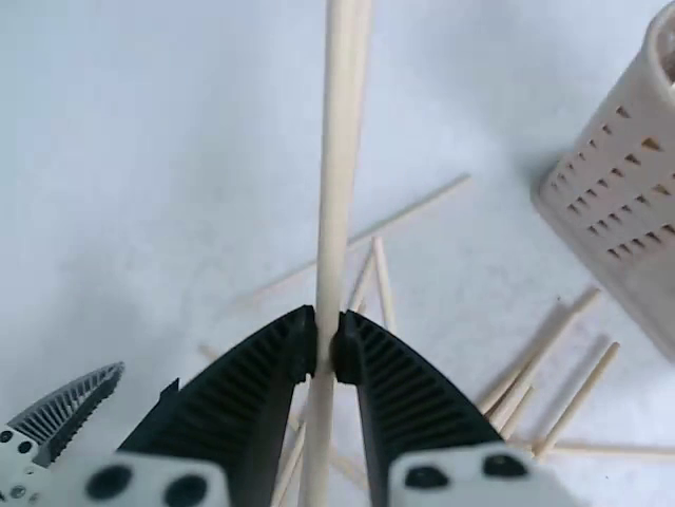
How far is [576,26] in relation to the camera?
329 millimetres

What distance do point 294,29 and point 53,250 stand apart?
244mm

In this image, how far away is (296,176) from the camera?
33.6 cm

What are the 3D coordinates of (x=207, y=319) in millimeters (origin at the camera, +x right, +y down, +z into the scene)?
(-85, 50, 329)

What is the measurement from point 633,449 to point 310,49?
0.329 m

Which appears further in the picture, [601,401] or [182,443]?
[601,401]

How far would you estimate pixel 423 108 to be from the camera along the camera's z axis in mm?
325

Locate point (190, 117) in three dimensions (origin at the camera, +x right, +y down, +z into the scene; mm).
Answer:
(-105, -97, 359)

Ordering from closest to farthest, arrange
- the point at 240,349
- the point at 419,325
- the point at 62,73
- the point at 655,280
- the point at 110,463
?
the point at 110,463
the point at 240,349
the point at 655,280
the point at 419,325
the point at 62,73

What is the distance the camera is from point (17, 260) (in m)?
0.364

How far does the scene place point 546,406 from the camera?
28.4 cm

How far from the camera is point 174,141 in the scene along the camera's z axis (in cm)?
35.8

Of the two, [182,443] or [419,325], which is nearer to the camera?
[182,443]

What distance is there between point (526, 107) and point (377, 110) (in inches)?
3.87

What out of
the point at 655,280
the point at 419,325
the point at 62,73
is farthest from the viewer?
the point at 62,73

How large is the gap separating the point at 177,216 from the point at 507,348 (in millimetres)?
240

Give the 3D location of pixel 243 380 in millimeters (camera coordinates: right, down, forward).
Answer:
(-19, 28, 101)

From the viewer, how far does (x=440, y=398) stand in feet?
0.315

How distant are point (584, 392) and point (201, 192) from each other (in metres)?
0.279

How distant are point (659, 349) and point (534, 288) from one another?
75mm

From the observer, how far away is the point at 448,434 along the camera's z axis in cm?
8.7

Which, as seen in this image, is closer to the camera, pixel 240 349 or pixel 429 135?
pixel 240 349

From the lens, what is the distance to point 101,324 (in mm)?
341
